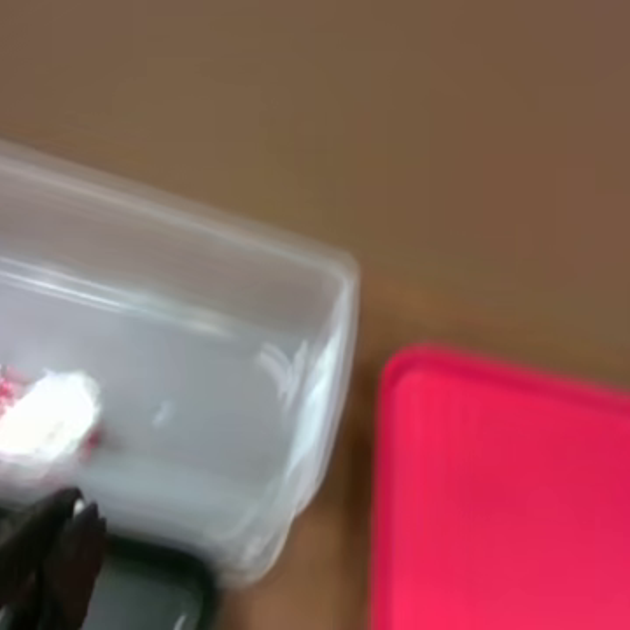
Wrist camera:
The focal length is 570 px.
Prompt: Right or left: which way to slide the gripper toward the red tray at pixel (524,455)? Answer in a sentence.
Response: Pretty sure it's right.

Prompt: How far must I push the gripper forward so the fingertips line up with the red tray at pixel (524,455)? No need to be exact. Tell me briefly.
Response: 29 centimetres forward.

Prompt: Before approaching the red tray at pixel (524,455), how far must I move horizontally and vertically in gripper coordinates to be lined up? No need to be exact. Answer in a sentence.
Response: Move the gripper 12 centimetres right and 23 centimetres down.

